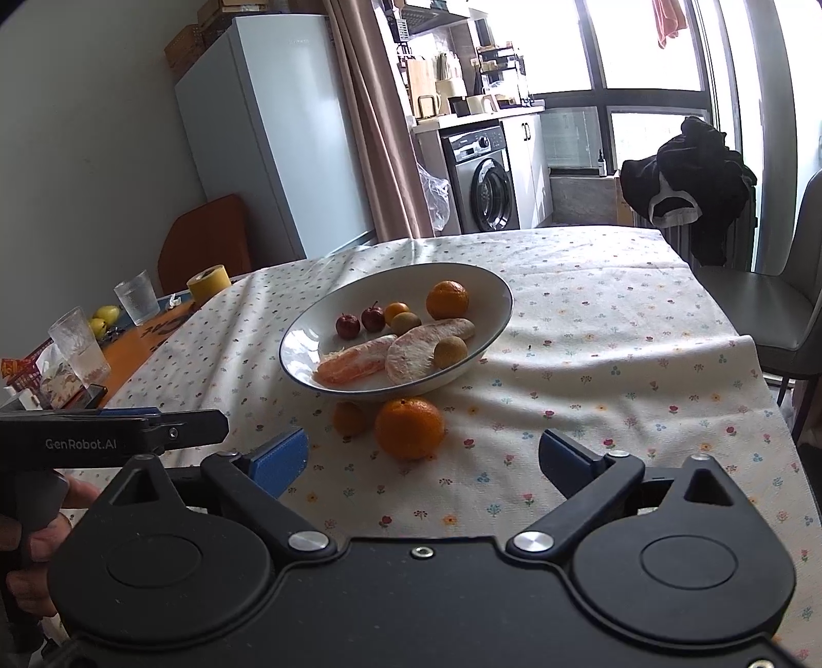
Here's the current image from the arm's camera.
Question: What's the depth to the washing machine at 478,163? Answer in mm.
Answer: I'd estimate 1752 millimeters.

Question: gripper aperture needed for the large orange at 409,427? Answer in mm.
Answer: 43 millimeters

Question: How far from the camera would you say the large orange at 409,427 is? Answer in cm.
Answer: Estimated at 22.2 centimeters.

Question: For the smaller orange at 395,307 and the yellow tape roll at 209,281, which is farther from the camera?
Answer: The farther one is the yellow tape roll.

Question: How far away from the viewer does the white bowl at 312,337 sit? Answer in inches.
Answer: It's 14.1 inches away.

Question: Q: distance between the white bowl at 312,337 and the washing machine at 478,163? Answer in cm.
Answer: About 168.6 centimeters apart.

